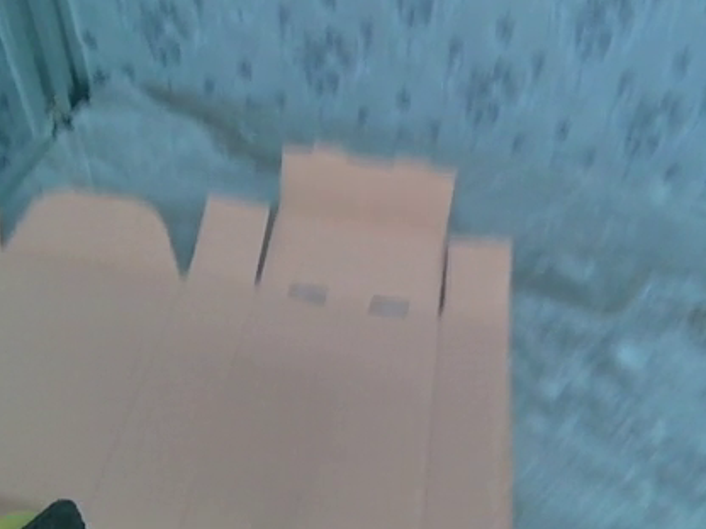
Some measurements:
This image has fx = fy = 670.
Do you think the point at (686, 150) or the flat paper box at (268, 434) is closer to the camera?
The flat paper box at (268, 434)
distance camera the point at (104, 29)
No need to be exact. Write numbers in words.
Forty-nine centimetres
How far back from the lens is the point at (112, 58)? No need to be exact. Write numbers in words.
Fifty centimetres
